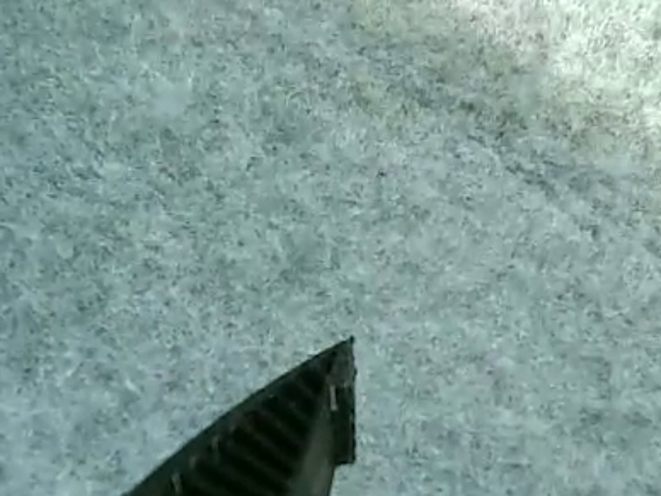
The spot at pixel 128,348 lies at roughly 17 cm from the camera.
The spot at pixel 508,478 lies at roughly 17 cm from the camera.
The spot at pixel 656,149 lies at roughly 18 cm from the camera.
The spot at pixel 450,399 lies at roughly 17 cm from the camera.
